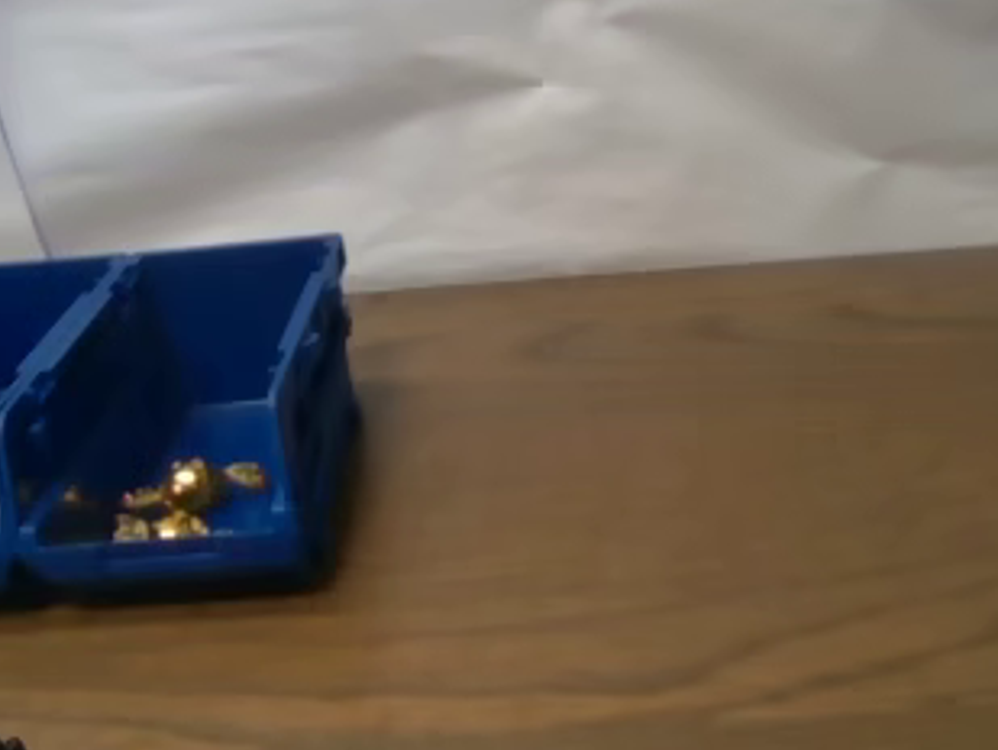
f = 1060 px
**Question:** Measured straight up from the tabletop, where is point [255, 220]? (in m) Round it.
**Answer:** It's 0.05 meters up.

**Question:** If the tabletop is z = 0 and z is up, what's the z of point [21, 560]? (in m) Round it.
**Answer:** Its height is 0.03 meters.

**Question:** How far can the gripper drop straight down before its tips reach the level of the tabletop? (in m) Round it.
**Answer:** I'd estimate 0.17 meters.

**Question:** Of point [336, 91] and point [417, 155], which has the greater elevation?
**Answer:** It's point [336, 91].

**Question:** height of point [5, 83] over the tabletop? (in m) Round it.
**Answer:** It's 0.14 meters up.

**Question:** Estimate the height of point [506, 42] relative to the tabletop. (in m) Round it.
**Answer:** Its height is 0.14 meters.

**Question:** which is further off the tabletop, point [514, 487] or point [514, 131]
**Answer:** Point [514, 131] is higher.

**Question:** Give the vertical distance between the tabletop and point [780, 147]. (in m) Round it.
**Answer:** Its height is 0.07 meters.

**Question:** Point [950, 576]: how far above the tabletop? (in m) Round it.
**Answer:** Its height is 0.00 meters.

